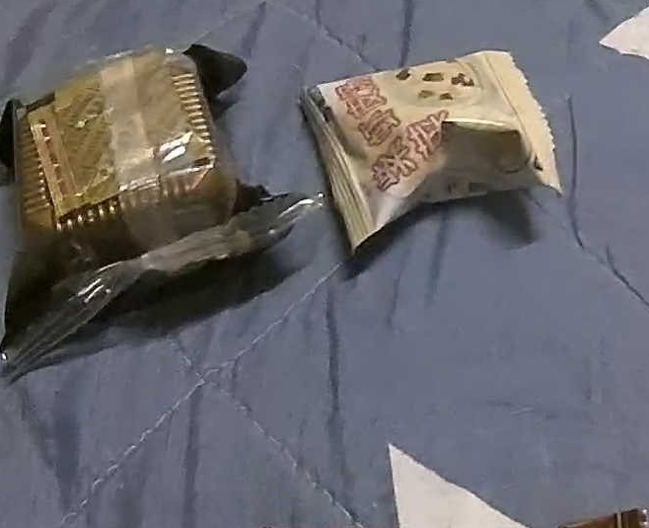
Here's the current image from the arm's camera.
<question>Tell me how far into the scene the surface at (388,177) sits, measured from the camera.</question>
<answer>About 18.9 cm.</answer>
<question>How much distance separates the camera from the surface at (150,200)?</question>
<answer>About 17.6 cm.</answer>
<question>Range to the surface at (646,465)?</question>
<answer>About 16.4 cm.</answer>
